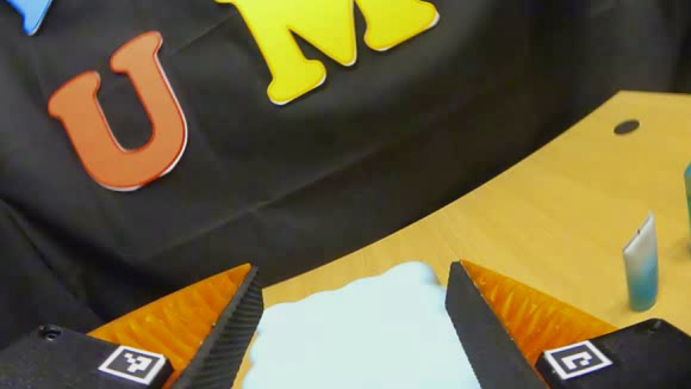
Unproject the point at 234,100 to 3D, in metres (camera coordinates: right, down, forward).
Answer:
(-0.194, -0.176, 0.612)

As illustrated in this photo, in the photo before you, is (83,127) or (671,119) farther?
(83,127)

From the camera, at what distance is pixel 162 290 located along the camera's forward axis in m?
0.721

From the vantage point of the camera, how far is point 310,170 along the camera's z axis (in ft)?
2.136

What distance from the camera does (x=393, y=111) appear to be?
62.2 centimetres

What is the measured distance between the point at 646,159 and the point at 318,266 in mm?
604

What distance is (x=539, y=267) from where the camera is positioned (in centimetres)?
42.7

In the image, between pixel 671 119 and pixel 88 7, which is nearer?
pixel 671 119

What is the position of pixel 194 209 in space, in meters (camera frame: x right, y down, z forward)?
(-0.278, 0.042, 0.669)

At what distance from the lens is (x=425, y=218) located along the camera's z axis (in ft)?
2.233

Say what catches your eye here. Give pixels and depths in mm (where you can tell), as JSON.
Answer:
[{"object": "tube", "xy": [641, 264], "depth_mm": 245}, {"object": "closed pale blue suitcase", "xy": [362, 378]}]

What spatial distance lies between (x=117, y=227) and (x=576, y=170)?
85.9cm

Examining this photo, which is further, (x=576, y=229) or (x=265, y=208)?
(x=265, y=208)

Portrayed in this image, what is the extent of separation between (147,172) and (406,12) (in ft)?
1.902

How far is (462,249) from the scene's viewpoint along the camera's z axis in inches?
21.61

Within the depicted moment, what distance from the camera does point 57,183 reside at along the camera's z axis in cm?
62.8

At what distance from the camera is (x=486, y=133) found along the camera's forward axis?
0.647 metres

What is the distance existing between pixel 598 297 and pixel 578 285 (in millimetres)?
36
